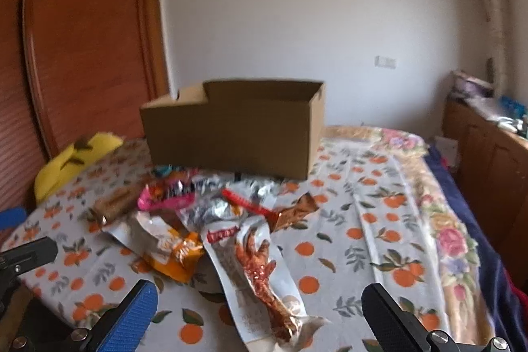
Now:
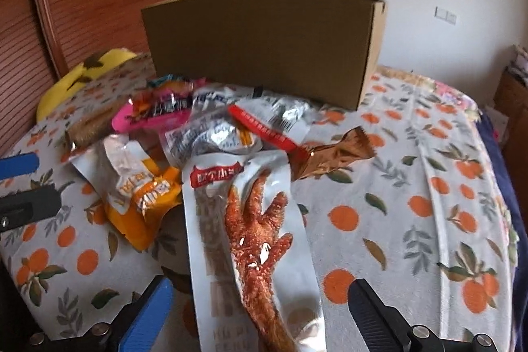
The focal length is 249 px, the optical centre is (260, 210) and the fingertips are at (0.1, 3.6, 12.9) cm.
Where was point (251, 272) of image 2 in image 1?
[257, 280]
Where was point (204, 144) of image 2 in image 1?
[211, 217]
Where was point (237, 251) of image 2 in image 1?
[247, 270]
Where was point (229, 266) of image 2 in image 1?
[244, 280]
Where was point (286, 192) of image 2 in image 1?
[268, 239]
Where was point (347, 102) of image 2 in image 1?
[299, 174]
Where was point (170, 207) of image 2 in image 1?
[199, 255]
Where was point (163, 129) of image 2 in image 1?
[178, 207]
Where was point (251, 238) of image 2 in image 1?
[253, 263]
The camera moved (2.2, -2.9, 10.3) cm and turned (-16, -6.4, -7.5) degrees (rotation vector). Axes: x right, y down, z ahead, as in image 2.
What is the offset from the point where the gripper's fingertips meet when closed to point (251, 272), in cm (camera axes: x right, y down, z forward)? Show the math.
Same point in image 1: (257, 280)
Lens distortion: small
With the camera's turn undone = (257, 280) rotated by (16, 6.4, 7.5) degrees = (280, 210)
Disparity in y = 210 - 272 = -62 px
Pixels from centre = 210 - 210 = 0 px
Depth = (focal length * move down - pixels from centre * move ahead) / disparity = (249 * (-2.9) - 0 * 10.3) / (-62) = (-722.1 - 0) / (-62) = -722.1 / (-62) = 11.6 cm
Right of the camera = (x - centre x) * depth / focal length = (251 - 260) * 11.6 / 249 = -0.4 cm
Down from the camera = (y - centre y) * depth / focal length = (272 - 210) * 11.6 / 249 = 2.9 cm
Offset = (right, down, depth) - fingertips = (-0.4, 2.9, 11.6) - (0.1, 3.6, 12.9) = (-0.5, -0.7, -1.3) cm
Is that point where the fingertips would close? maybe
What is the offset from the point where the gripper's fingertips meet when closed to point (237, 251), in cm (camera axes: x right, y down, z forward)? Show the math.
Same point in image 1: (247, 270)
Lens distortion: small
With the camera's turn undone = (247, 270) rotated by (16, 6.4, 7.5) degrees = (272, 199)
Disparity in y = 199 - 251 = -52 px
Pixels from centre = 199 - 210 = -11 px
Depth = (focal length * move down - pixels from centre * move ahead) / disparity = (249 * (-2.9) - (-11) * 10.3) / (-52) = (-722.1 - (-113.3)) / (-52) = -608.8 / (-52) = 11.7 cm
Right of the camera = (x - centre x) * depth / focal length = (237 - 260) * 11.7 / 249 = -1.1 cm
Down from the camera = (y - centre y) * depth / focal length = (251 - 210) * 11.7 / 249 = 1.9 cm
Offset = (right, down, depth) - fingertips = (-1.1, 1.9, 11.7) - (0.1, 3.6, 12.9) = (-1.2, -1.7, -1.2) cm
Is that point where the fingertips would close? no
